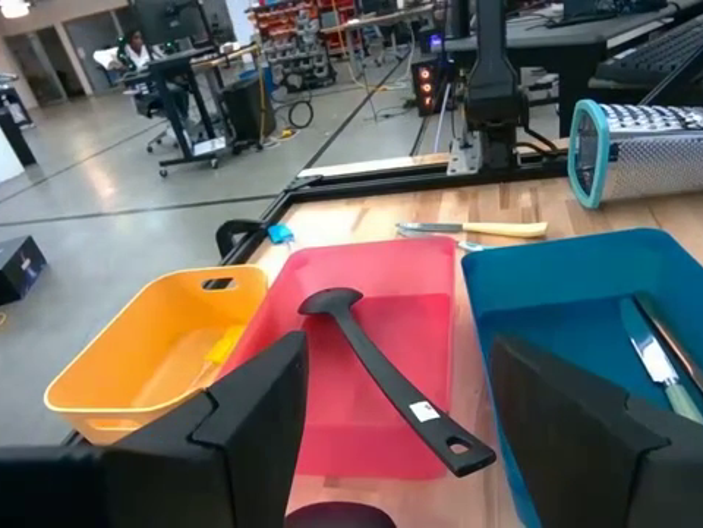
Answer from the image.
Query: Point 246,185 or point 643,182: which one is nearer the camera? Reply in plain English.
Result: Going with point 643,182.
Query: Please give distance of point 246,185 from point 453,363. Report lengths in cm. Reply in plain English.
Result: About 306.0cm apart.
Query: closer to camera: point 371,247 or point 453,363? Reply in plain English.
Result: Looks like point 453,363.
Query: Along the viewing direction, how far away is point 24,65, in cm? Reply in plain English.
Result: Estimated at 545.2cm.
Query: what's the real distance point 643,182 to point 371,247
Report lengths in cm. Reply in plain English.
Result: Approximately 36.4cm.
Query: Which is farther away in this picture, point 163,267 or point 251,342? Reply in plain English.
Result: I'd go with point 163,267.
